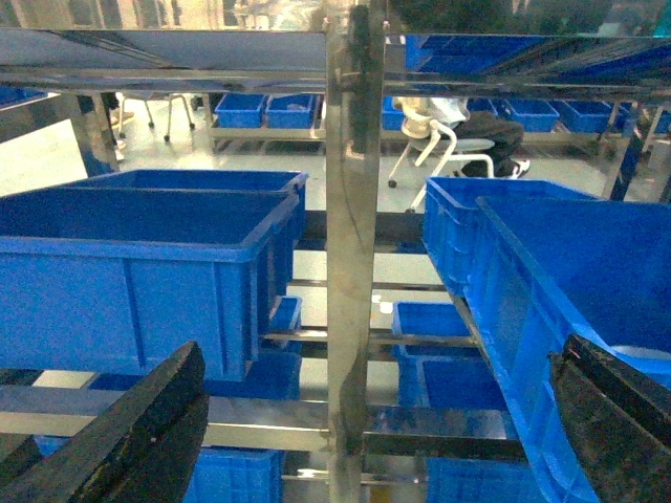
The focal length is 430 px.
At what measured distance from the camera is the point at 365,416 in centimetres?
50.3

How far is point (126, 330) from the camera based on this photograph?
0.483 m

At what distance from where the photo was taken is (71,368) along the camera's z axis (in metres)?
0.508

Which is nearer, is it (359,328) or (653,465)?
(653,465)

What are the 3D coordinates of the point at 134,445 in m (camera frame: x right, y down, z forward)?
(-0.035, 0.031, 0.071)

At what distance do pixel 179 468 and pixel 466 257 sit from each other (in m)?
0.665

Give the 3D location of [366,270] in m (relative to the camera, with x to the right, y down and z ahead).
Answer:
(0.017, 0.008, 0.345)

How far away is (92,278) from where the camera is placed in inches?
17.87

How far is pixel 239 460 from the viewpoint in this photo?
68.2 centimetres

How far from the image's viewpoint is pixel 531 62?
49.1cm

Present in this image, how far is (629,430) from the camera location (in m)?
0.078

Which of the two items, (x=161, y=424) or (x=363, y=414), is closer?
(x=161, y=424)

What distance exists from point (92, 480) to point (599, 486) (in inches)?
3.56

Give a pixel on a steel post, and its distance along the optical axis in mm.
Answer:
[351, 263], 341 mm

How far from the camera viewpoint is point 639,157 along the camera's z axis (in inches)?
38.89

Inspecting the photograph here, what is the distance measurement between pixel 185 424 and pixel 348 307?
0.923 ft

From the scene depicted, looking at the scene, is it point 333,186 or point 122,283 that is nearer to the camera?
point 333,186

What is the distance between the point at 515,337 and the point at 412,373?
0.565 m
